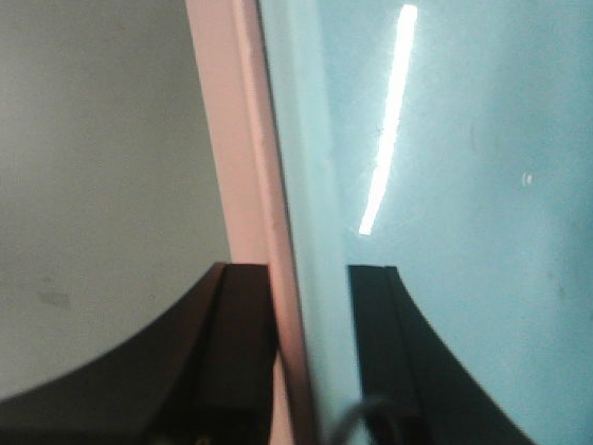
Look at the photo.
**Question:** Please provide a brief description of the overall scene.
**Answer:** The photograph is a blurry close-up in which a pink and pale blue object runs from the top to the bottom between two dark gripper fingers. A plain greyish surface lies to the left, and a light blue surface with a bright white streak lies to the right.

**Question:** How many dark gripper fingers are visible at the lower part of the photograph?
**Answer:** Two fingers

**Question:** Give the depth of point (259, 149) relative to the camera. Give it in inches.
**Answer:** 3.9

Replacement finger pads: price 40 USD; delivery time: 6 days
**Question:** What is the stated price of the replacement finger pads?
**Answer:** 40 USD

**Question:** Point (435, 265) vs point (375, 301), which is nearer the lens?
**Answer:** point (375, 301)

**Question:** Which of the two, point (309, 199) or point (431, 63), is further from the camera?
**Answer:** point (431, 63)

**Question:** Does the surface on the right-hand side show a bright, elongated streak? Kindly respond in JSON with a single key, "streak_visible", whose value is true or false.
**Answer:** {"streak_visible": true}

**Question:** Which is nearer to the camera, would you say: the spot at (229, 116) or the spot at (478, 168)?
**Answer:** spot at (229, 116)

